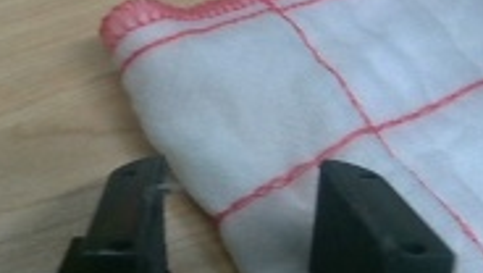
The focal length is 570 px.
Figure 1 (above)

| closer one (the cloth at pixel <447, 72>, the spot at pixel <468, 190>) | spot at pixel <468, 190> |
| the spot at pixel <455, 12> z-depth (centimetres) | 15.1 |
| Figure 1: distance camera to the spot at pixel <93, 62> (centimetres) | 12.8 |
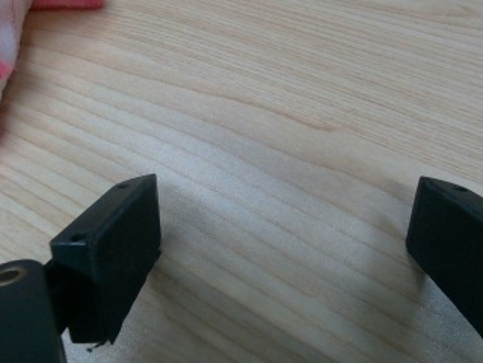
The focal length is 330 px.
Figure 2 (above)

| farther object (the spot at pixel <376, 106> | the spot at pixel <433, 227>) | spot at pixel <376, 106> |
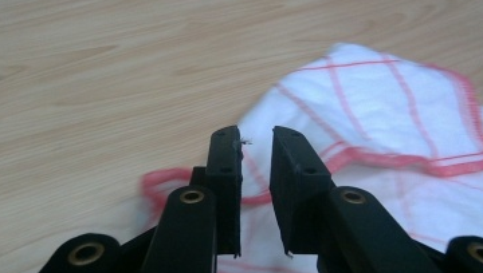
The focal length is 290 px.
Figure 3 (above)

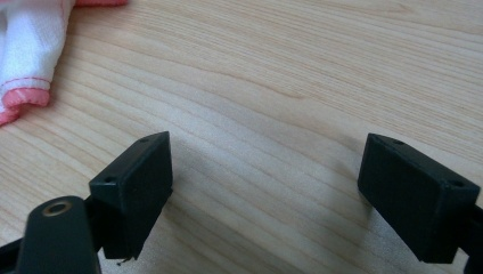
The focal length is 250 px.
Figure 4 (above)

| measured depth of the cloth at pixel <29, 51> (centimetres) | 11.7 |
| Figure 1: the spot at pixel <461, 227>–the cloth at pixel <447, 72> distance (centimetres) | 4.4 |
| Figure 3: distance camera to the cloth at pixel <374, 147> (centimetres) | 19.0 |
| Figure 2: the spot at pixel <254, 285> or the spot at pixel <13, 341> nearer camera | spot at pixel <13, 341> |
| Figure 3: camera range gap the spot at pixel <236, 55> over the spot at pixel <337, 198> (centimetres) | 18.5 |
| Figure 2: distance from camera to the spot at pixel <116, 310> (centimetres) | 7.0 |
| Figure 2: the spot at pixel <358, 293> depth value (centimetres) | 9.4 |
